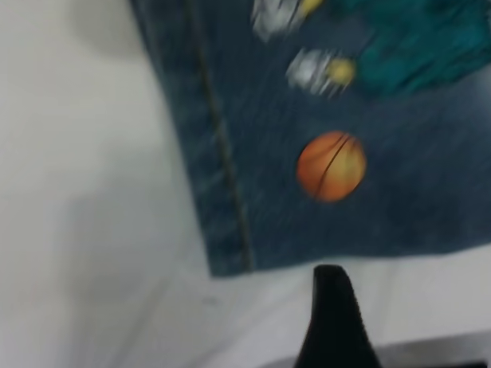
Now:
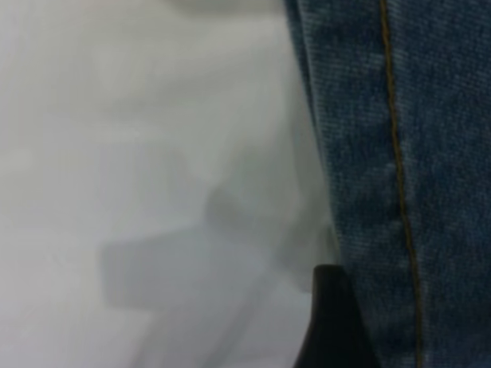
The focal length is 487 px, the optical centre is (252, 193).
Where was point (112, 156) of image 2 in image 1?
[40, 140]
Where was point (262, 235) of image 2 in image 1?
[146, 192]
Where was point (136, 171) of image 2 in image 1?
[57, 150]
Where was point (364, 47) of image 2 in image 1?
[195, 67]
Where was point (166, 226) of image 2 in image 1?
[79, 188]
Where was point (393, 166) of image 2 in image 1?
[219, 137]
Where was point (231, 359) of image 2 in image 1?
[130, 288]
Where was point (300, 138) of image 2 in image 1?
[164, 124]
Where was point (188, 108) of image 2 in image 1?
[90, 106]
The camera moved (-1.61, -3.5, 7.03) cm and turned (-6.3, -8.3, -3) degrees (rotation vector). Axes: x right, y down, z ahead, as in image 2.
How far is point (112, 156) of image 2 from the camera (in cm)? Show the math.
In image 1: (40, 140)
Lens distortion: small
Without the rotation = (40, 140) rotated by (6.3, 8.3, 3) degrees = (121, 80)
Parallax in y = 80 − 156 = -76 px
Pixels from centre = 80 − 193 = -113 px
Depth = (focal length × move down − pixels from centre × move ahead) ÷ parallax = (487 × (-3.5) − (-113) × 7.03) ÷ (-76) = (-1704.5 − (-794.39)) ÷ (-76) = -910.11 ÷ (-76) = 12.0 cm
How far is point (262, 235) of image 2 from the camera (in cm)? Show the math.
In image 1: (146, 192)
Lens distortion: small
Without the rotation = (146, 192) rotated by (6.3, 8.3, 3) degrees = (219, 135)
Parallax in y = 135 − 235 = -100 px
Pixels from centre = 135 − 193 = -58 px
Depth = (focal length × move down − pixels from centre × move ahead) ÷ parallax = (487 × (-3.5) − (-58) × 7.03) ÷ (-100) = (-1704.5 − (-407.74)) ÷ (-100) = -1296.76 ÷ (-100) = 13.0 cm
